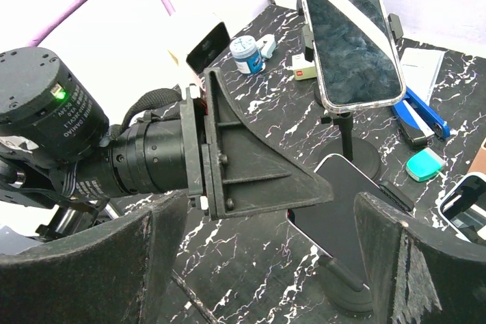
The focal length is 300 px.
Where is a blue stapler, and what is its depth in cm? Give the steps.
Position in the image: (417, 118)
Opposite edges: (405, 136), (430, 109)
Span in pixels = sqrt((430 - 405)^2 + (136 - 109)^2) = 37 px
Actual span: about 6.8 cm
Depth = focal length * actual span / span in pixels = 300 * 6.8 / 37 = 55.1 cm
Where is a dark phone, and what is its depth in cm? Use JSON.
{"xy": [323, 221], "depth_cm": 23.3}
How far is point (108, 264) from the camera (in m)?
0.082
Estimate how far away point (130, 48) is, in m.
0.725
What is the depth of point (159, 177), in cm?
21.6
